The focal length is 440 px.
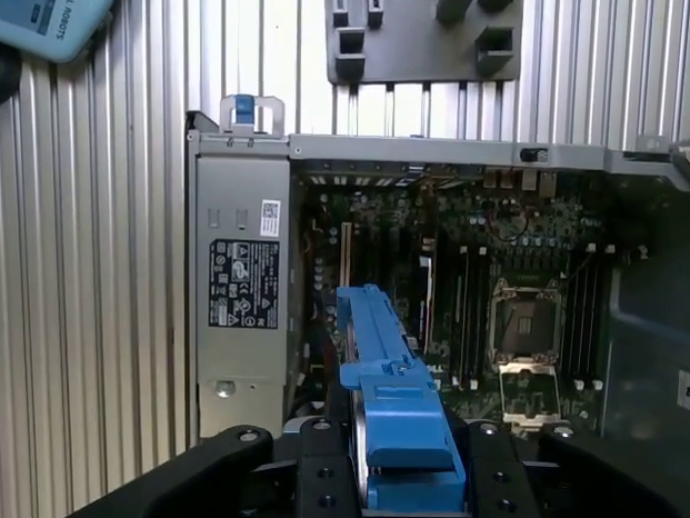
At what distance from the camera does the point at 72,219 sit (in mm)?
487

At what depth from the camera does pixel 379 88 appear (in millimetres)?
474

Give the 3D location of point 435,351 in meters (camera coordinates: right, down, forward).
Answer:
(0.098, 0.101, 0.477)

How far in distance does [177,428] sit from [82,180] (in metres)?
0.300

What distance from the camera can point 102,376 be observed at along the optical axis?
0.503 m

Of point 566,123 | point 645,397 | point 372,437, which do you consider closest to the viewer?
point 372,437

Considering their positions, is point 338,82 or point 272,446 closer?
point 272,446

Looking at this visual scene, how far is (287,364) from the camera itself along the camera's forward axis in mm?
328

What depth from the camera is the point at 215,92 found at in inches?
18.62

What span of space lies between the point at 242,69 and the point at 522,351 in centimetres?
43.0

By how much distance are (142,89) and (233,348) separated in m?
0.321

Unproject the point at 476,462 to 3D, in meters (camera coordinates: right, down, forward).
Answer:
(0.029, 0.046, 0.097)

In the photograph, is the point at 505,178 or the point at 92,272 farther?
the point at 92,272

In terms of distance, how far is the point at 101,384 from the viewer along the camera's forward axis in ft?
1.653

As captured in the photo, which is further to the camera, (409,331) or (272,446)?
(409,331)

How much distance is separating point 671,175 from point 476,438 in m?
0.327

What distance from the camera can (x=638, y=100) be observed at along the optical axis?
18.68 inches

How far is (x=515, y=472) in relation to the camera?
0.093 m

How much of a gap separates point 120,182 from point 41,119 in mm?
109

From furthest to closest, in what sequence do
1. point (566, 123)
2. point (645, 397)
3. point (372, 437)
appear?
point (566, 123) → point (645, 397) → point (372, 437)

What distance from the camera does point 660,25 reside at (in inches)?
18.58

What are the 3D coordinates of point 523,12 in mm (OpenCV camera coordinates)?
(191, -263, 470)

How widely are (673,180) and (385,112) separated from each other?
27.0cm
